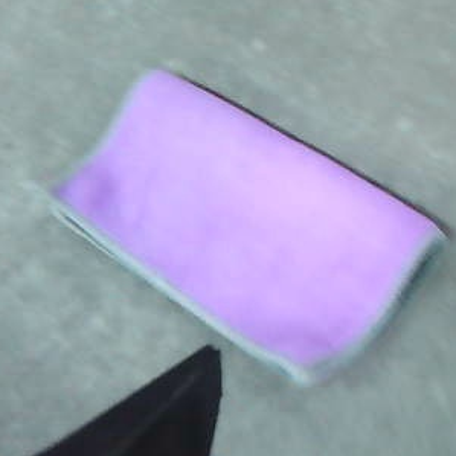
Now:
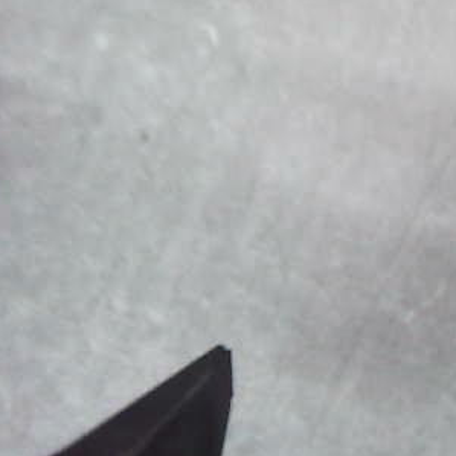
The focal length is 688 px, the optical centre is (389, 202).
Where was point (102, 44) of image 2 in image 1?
[401, 125]
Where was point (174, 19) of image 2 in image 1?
out of view
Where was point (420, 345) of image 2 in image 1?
out of view
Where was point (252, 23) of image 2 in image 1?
out of view
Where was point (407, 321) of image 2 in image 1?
out of view
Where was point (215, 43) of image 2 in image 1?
out of view
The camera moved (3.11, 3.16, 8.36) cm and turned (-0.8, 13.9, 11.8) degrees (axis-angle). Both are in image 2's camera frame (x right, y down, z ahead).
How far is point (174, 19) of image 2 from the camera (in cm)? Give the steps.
Same point in image 1: out of view, so can't triangulate
Depth ≈ 33.3 cm
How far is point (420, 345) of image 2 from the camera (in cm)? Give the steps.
Same point in image 1: out of view, so can't triangulate
Depth ≈ 27.5 cm
